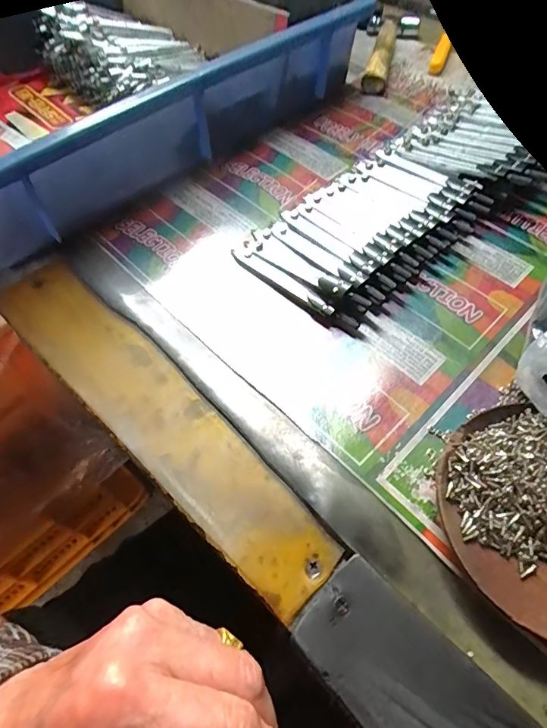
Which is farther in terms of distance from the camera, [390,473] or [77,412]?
[77,412]

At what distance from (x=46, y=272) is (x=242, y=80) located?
0.22 m

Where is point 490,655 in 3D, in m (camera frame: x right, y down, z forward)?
(0.099, 0.133, 0.196)

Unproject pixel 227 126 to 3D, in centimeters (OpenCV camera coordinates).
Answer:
(-4.0, -20.6, 37.4)

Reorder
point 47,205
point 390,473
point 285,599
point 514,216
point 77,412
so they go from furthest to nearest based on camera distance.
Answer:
point 77,412, point 514,216, point 47,205, point 390,473, point 285,599

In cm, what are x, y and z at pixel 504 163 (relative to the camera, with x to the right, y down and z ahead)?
(17.9, -15.6, 33.5)

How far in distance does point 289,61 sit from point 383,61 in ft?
0.45

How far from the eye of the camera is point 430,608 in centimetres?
20.6

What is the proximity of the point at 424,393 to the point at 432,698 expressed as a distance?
151 millimetres

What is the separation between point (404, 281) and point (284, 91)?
0.23 m

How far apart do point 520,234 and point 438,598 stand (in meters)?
0.28

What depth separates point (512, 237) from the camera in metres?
0.34

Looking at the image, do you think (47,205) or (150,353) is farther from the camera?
(47,205)

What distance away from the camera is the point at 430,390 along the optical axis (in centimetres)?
26.8

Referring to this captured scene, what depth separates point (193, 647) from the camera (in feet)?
0.52

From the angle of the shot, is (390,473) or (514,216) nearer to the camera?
(390,473)

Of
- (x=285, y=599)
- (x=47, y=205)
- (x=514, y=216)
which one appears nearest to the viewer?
(x=285, y=599)

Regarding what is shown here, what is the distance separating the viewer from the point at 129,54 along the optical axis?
0.39 metres

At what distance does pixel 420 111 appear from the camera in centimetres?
42.9

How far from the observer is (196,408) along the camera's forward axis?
0.862 feet

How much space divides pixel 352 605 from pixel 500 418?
12.8cm

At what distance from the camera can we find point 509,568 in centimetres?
20.6

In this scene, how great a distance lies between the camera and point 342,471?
237 millimetres
